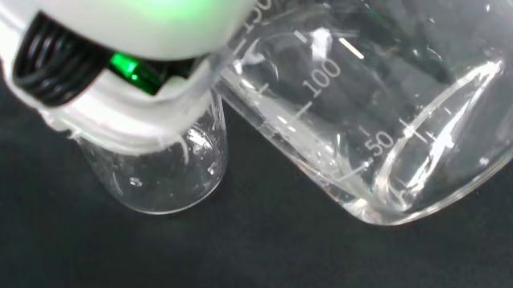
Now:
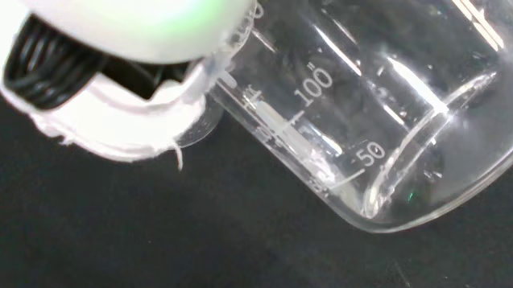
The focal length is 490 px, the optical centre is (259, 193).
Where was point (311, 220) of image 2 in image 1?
[336, 268]
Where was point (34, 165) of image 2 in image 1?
[32, 246]
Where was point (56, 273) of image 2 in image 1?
out of view
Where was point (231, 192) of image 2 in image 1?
[241, 248]
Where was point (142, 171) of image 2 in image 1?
[144, 238]
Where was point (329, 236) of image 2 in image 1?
[361, 284]
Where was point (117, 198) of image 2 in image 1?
[118, 269]
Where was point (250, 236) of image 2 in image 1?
out of view
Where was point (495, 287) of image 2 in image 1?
out of view
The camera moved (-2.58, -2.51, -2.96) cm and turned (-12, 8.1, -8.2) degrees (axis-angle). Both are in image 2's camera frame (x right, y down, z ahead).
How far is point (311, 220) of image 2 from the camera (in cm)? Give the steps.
Same point in image 1: (336, 268)
Lens distortion: small
Without the rotation = (336, 268) rotated by (12, -8.1, 8.2) degrees = (262, 170)
Parallax in y = 170 − 220 = -50 px
Pixels from centre = 170 − 193 = -23 px
Depth = (focal length × move down − pixels from centre × move ahead) / parallax = (490 × (-2.51) − (-23) × (-2.96)) / (-50) = (-1229.9 − 68.08) / (-50) = -1297.98 / (-50) = 26.0 cm
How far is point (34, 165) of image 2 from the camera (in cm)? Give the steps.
Same point in image 1: (32, 246)
Lens distortion: small
Without the rotation = (32, 246) rotated by (12, -8.1, 8.2) degrees = (-59, 102)
Parallax in x = -59 − 34 = -93 px
Pixels from centre = -59 − 259 = -318 px
Depth = (focal length × move right − pixels from centre × move ahead) / parallax = (490 × (-2.58) − (-318) × (-2.96)) / (-93) = (-1264.2 − 941.28) / (-93) = -2205.48 / (-93) = 23.7 cm
